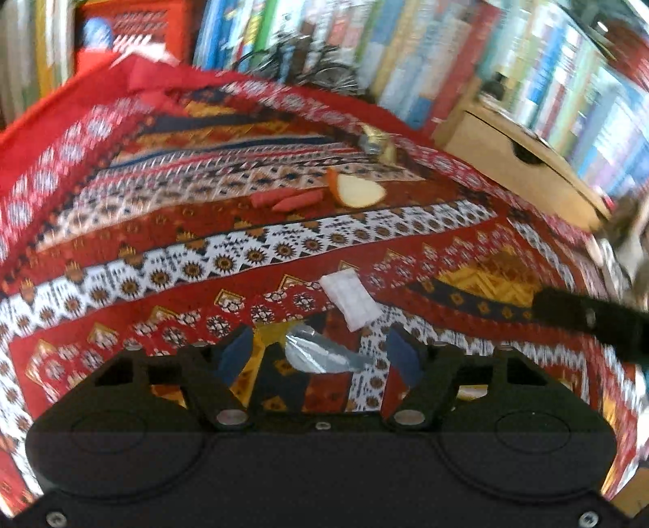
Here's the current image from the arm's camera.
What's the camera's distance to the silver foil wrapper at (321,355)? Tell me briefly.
It's 19 centimeters away.
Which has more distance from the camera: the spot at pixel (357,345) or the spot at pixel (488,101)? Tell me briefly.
the spot at pixel (488,101)
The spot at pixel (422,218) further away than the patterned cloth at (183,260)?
yes
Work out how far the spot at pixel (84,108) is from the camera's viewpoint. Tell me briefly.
Roughly 22 centimeters from the viewpoint.
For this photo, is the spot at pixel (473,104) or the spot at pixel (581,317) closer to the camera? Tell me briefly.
Going with the spot at pixel (581,317).
